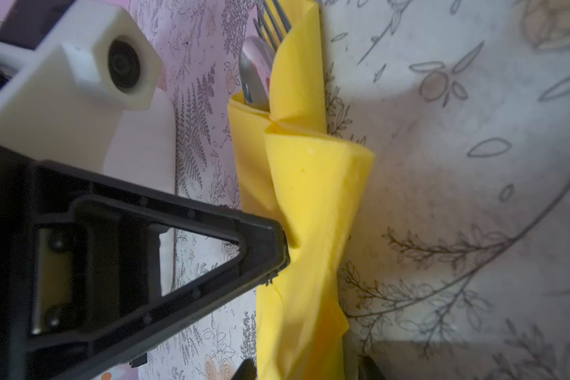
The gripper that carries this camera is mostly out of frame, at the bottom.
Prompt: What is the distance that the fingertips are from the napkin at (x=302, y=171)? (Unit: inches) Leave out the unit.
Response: 3

